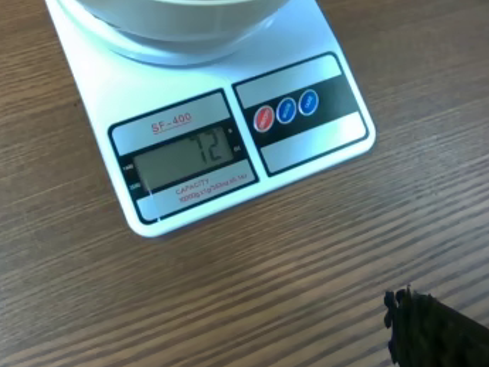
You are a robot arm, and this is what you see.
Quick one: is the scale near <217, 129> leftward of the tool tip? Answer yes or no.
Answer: no
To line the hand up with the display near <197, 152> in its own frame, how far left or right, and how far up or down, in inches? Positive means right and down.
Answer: (0.2, 1.5)
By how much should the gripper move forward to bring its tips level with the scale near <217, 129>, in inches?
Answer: 6.3
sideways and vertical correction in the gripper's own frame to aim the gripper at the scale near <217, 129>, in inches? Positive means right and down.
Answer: (0.6, 1.1)
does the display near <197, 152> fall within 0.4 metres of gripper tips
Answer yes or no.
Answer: yes
